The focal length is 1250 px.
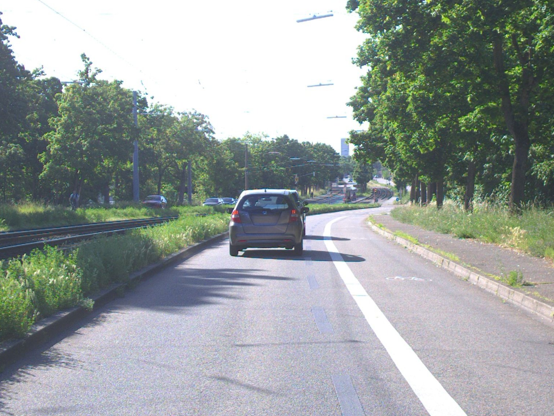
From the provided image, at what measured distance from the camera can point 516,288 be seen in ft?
59.7

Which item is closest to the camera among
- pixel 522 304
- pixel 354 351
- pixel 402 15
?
pixel 354 351

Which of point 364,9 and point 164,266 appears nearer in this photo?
point 164,266

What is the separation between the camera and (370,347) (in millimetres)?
11896

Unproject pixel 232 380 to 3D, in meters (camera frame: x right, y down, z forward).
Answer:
(-0.35, 1.34, 9.82)

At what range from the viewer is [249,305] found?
632 inches

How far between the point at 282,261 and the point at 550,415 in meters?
17.4

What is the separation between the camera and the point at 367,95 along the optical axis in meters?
71.1

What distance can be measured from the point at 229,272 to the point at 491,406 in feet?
46.5

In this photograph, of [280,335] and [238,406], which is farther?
[280,335]

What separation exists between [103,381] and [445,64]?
1048 inches

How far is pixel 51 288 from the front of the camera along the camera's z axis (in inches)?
534

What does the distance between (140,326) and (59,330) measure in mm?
1301

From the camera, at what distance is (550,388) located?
972 centimetres

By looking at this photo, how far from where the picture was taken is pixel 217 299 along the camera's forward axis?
55.1 ft

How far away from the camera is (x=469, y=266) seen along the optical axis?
2329 cm

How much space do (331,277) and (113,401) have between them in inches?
478

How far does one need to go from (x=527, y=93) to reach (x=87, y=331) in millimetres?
24945

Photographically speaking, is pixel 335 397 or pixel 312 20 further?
pixel 312 20

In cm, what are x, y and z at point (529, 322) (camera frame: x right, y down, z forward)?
(296, 133, 1467)

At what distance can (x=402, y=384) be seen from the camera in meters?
9.65

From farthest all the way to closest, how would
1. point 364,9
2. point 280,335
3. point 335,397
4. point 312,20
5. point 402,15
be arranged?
1. point 312,20
2. point 364,9
3. point 402,15
4. point 280,335
5. point 335,397

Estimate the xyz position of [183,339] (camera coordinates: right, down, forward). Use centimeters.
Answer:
(-92, 130, 1243)
